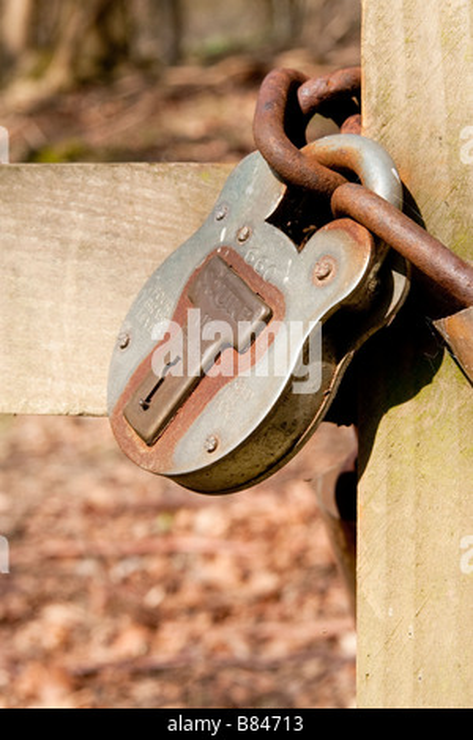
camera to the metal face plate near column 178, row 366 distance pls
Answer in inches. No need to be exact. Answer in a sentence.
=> From the viewpoint of this photo, the metal face plate near column 178, row 366 is 14 in away.
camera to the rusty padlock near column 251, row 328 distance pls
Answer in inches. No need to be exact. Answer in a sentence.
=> From the viewpoint of this photo, the rusty padlock near column 251, row 328 is 14 in away.
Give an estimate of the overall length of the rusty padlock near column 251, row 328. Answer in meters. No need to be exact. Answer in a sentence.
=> Measured along its longest side, the rusty padlock near column 251, row 328 is about 0.10 m.
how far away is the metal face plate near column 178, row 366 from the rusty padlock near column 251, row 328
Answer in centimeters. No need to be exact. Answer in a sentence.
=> The distance of the rusty padlock near column 251, row 328 from the metal face plate near column 178, row 366 is about 3 cm.
